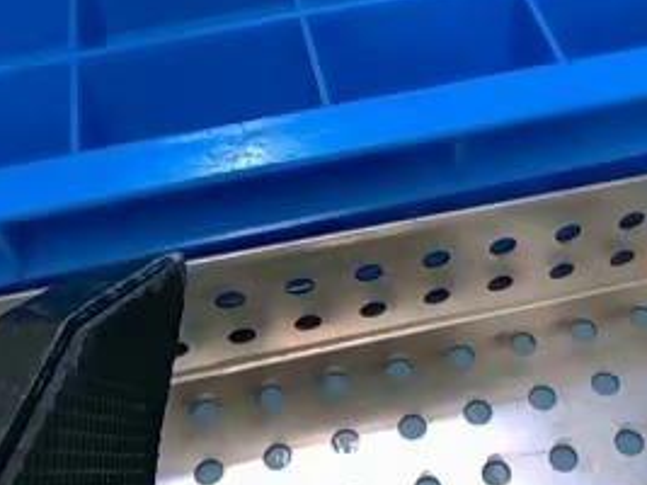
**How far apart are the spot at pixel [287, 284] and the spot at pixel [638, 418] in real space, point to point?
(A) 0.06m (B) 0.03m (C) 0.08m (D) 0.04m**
(C) 0.08m

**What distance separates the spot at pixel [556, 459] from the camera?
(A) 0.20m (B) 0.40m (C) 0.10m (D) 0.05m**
(A) 0.20m

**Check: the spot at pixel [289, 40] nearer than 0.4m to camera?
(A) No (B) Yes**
(B) Yes

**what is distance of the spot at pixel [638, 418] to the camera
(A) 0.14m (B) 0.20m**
(B) 0.20m

